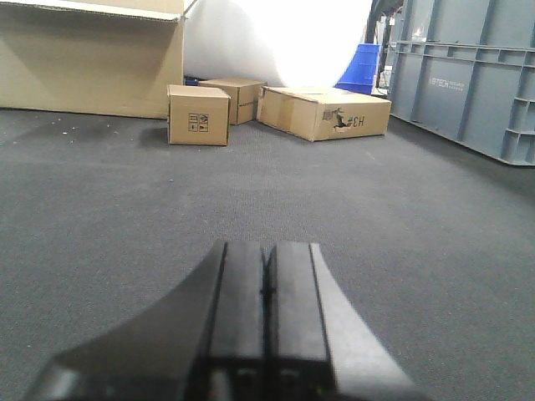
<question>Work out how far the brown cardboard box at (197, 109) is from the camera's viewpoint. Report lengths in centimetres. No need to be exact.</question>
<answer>I'd estimate 77 centimetres.</answer>
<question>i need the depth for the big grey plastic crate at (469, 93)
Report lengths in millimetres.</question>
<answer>926 millimetres.</answer>
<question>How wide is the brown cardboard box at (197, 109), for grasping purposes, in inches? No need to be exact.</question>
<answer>My estimate is 4 inches.</answer>
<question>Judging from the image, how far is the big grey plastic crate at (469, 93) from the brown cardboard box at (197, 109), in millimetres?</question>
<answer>The distance is about 607 millimetres.</answer>
